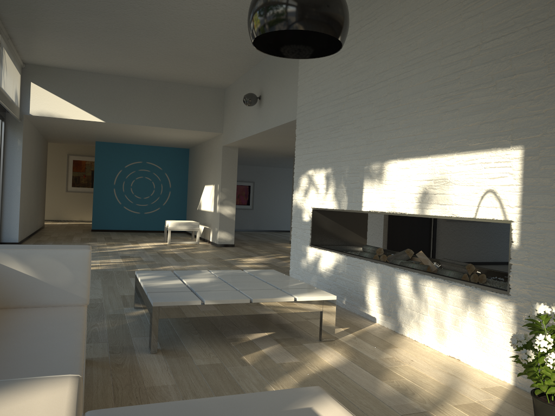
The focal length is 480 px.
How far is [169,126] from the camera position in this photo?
8907mm

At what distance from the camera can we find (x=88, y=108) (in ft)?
27.6

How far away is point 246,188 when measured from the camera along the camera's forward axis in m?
14.2

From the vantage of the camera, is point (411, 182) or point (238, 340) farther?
point (411, 182)

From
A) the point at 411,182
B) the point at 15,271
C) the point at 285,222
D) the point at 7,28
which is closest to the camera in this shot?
the point at 15,271

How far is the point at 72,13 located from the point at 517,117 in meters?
5.14

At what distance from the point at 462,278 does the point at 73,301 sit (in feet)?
8.03

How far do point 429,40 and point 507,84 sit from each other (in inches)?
33.1

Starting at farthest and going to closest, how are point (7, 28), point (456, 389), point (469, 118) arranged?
1. point (7, 28)
2. point (469, 118)
3. point (456, 389)

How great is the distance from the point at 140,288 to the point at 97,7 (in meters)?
3.60

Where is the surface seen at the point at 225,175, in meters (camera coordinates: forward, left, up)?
(9.31, 1.01, 0.50)

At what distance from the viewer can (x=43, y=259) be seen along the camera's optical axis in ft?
7.60

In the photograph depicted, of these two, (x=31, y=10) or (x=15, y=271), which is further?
(x=31, y=10)

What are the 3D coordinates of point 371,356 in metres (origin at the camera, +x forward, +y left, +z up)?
(2.98, -0.58, -0.96)

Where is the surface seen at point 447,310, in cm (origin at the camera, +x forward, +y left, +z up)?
(306, -109, -69)

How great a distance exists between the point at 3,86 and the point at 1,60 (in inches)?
15.1

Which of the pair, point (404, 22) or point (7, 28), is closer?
point (404, 22)

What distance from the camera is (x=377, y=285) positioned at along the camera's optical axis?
3824 millimetres

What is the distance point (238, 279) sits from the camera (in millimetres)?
3760

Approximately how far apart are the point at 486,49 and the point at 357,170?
5.12ft

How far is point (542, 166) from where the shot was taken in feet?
8.08

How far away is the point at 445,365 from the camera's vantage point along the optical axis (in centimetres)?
286

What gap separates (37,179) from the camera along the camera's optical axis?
10477 millimetres
